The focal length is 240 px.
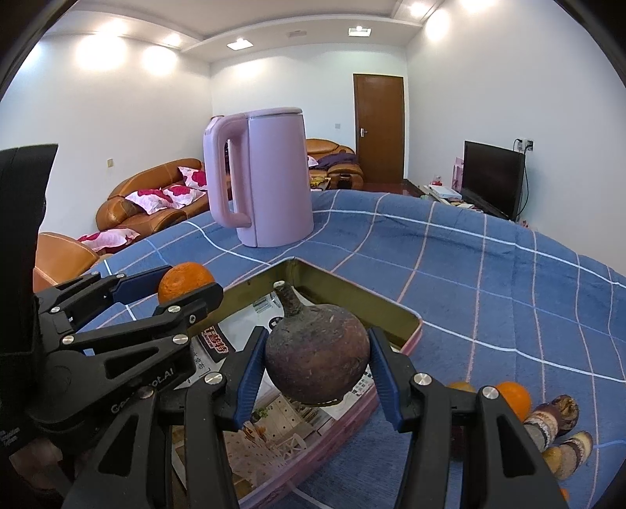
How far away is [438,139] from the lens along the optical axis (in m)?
2.353

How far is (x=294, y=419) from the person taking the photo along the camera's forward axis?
0.142m

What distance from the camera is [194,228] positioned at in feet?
1.279

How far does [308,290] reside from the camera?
9.79 inches

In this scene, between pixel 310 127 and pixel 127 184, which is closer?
pixel 127 184

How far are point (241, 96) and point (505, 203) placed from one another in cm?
428.9

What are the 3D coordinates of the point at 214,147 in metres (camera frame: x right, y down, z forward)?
(-0.124, -0.150, 0.251)

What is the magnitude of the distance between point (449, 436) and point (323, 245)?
325mm

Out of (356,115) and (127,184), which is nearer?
(127,184)

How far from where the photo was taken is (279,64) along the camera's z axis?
3.011 m

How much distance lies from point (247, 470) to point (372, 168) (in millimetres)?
4364

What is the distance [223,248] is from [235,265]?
0.220 ft

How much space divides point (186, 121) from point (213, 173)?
3932 millimetres

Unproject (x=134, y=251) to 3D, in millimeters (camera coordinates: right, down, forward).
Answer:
(-307, -31, 323)

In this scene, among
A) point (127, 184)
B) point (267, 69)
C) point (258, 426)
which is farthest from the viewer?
point (267, 69)

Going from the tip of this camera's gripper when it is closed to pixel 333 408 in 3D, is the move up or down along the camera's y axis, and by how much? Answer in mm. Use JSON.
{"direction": "down", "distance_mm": 61}

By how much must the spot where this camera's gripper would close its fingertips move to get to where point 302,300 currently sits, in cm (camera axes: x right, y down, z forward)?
(-1.5, -0.5, 12.1)

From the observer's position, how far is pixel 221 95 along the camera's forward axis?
10.889 feet

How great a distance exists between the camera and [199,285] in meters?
0.145

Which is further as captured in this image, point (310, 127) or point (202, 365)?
point (310, 127)

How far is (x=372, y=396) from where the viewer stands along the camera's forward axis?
11.9 centimetres

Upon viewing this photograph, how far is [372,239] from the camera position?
35.6 centimetres

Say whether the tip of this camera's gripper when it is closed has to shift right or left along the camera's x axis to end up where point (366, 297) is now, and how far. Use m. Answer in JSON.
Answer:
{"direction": "right", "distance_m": 0.040}

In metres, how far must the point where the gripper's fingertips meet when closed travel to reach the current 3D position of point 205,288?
0.073

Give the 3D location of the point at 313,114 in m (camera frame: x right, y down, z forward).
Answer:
(-0.030, -2.634, 3.468)

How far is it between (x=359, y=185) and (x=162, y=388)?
3.255m

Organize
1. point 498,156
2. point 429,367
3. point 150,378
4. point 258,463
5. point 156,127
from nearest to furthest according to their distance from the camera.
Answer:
point 150,378 < point 258,463 < point 429,367 < point 498,156 < point 156,127
